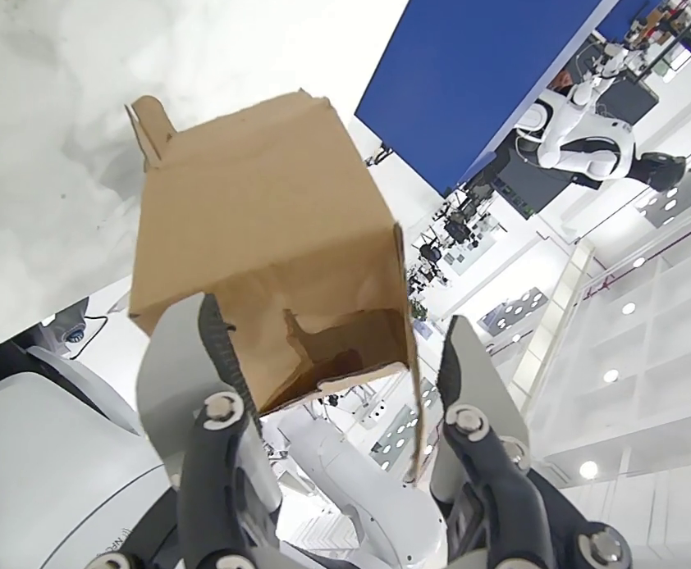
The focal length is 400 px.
The z-distance from the camera to the point at <460, 176> is 3.2 ft.
A string stretched from the point at <632, 164> to the point at <460, 176> would measure 5.3 ft.
The nearer to the camera, of the point at <659, 316> and the point at <482, 541>, is the point at <482, 541>.
From the lens, the point at <535, 20> is about 2.4 ft away.
Of the point at <635, 357> and the point at <632, 164>, the lower depth value goes to the point at <632, 164>.
The point at <688, 435> lies at roughly 15.2 ft from the camera.
